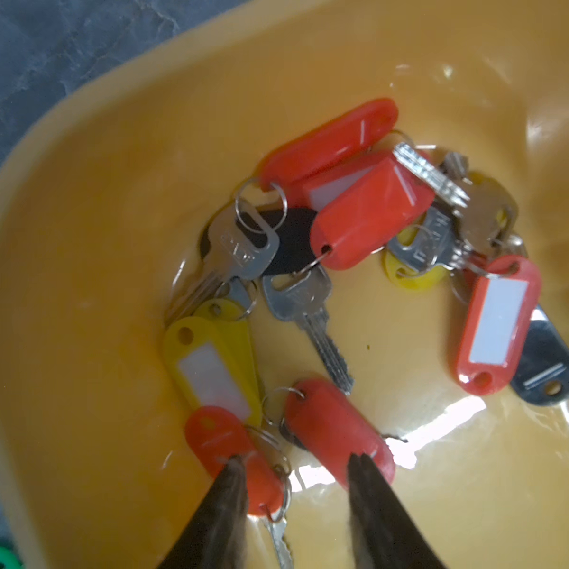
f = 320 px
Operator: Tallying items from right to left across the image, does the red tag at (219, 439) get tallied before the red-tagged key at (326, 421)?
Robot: no
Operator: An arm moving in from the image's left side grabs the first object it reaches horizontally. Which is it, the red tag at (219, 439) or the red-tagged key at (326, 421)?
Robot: the red tag
